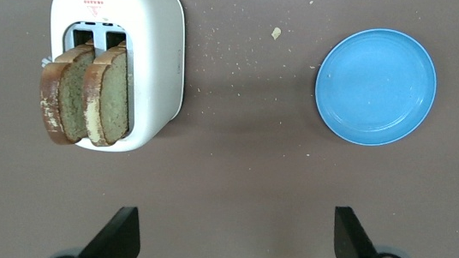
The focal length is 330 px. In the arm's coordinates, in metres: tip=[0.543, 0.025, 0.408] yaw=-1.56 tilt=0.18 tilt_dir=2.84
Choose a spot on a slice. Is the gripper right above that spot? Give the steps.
Slice: at (61, 88)
Spot straight below the gripper: (265, 62)
Error right in the image ≈ -0.209 m
Error up in the image ≈ 0.016 m (measured in the arm's xy plane; from this camera angle, the point appears below the landing spot)
Image right, in the arm's axes = (cos(yaw), sin(yaw)) = (cos(-1.56), sin(-1.56)) = (0.011, -1.000)
Image up, in the arm's axes = (-sin(yaw), cos(yaw)) = (1.000, 0.011)
Move = error right × image right + error up × image up = -0.209 × (0.011, -1.000) + 0.016 × (1.000, 0.011) = (0.014, 0.209) m
Goal = tip + move = (0.543, 0.025) + (0.014, 0.209) = (0.557, 0.234) m
Length of the move = √(0.014² + 0.209²) = 0.209 m
Lined up (within 0.02 m)? 0.209 ≥ 0.02, so no
